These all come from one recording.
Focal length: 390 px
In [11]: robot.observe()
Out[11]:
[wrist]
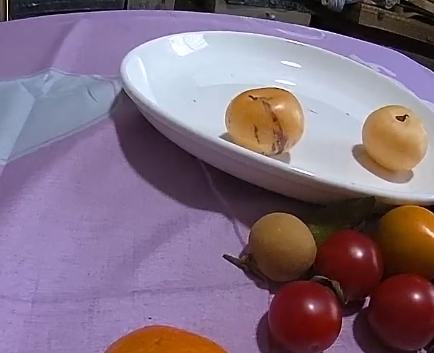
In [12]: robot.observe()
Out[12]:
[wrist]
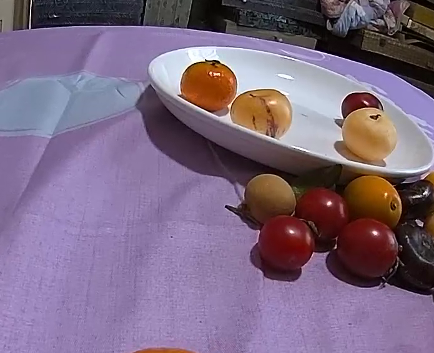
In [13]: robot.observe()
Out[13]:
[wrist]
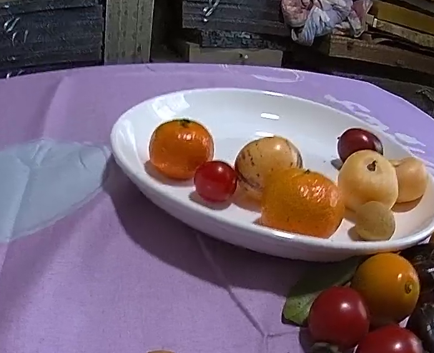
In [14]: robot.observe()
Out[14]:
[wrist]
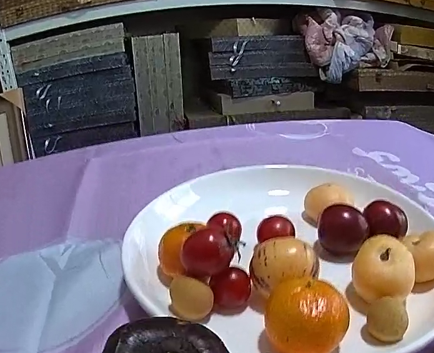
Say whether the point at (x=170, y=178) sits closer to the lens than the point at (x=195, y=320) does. No
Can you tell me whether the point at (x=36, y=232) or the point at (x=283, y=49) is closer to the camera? The closer one is the point at (x=36, y=232).
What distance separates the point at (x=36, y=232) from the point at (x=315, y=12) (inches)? About 52.5 inches apart.
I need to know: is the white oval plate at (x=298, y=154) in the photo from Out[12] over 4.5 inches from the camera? Yes
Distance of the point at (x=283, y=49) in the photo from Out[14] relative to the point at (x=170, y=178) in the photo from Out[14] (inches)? Around 40.4 inches.
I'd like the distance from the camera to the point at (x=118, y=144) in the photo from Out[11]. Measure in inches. I'd estimate 9.1 inches.
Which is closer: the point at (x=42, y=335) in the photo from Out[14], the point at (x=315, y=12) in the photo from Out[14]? That would be the point at (x=42, y=335) in the photo from Out[14].
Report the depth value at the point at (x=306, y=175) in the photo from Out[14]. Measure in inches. Depth: 15.3 inches.
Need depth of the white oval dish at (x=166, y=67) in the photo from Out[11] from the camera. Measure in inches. It's about 11.7 inches away.
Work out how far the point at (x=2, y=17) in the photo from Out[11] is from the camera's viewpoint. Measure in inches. I'd say 40.7 inches.
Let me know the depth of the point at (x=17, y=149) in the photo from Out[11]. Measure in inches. Looks like 8.7 inches.
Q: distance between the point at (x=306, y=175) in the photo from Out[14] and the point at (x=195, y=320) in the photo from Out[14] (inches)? Roughly 8.4 inches.
